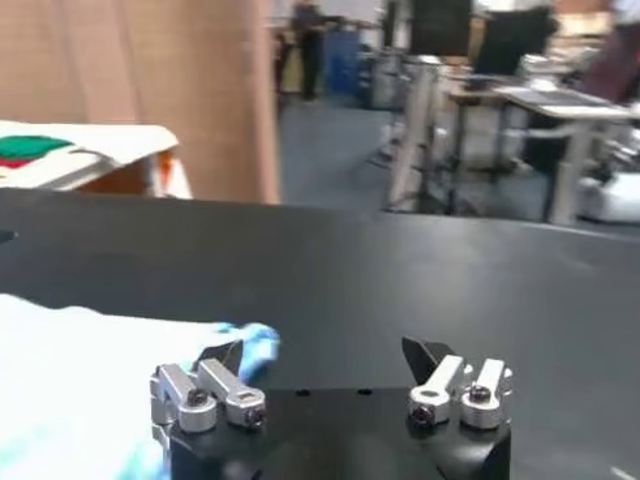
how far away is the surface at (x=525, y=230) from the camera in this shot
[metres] 0.567 m
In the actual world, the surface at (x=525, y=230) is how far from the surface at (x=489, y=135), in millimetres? 3733 mm
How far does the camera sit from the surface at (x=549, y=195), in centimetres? 223.1 cm
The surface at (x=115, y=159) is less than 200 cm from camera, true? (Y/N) Y
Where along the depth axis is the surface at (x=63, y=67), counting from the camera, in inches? 79.3 in
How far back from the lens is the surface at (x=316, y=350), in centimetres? 36.4 cm
